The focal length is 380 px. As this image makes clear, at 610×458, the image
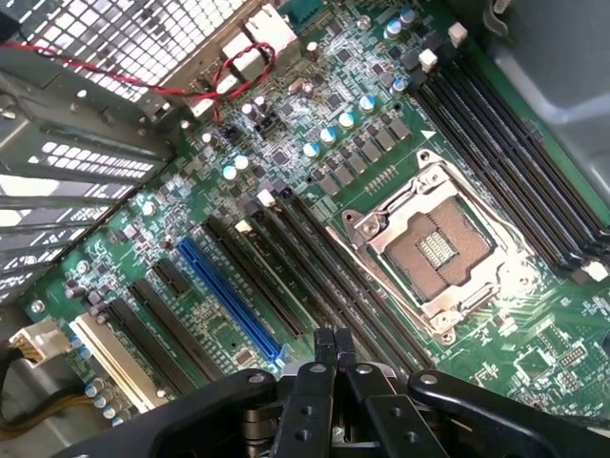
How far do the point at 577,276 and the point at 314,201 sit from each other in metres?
0.150

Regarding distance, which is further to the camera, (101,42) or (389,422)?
(101,42)

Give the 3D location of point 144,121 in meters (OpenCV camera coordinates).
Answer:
(-0.090, -0.063, 0.210)

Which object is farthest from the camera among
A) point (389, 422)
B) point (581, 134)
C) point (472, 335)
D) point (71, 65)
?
point (472, 335)

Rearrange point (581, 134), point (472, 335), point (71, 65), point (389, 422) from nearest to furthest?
point (389, 422), point (71, 65), point (581, 134), point (472, 335)

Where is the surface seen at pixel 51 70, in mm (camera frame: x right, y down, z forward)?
(-92, -60, 136)

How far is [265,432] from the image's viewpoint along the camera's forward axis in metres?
0.099

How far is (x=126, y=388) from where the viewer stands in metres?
0.228

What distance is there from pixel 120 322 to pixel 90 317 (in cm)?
2.0

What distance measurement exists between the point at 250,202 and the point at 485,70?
15.4 cm

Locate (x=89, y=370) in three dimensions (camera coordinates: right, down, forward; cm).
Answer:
(-14.2, 9.0, 24.5)

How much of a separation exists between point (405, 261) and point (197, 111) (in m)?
0.148

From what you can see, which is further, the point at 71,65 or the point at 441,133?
the point at 441,133

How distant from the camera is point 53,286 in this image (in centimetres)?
24.2

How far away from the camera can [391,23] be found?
0.683 ft

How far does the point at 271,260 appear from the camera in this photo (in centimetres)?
22.8

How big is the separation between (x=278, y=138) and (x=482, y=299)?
0.153 metres

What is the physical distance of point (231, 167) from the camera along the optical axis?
220 mm

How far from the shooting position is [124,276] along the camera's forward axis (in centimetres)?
23.9

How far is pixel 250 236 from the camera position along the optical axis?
0.217 meters

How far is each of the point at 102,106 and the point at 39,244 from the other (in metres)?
0.090

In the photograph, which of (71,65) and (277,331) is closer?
(71,65)

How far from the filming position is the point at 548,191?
0.696 ft
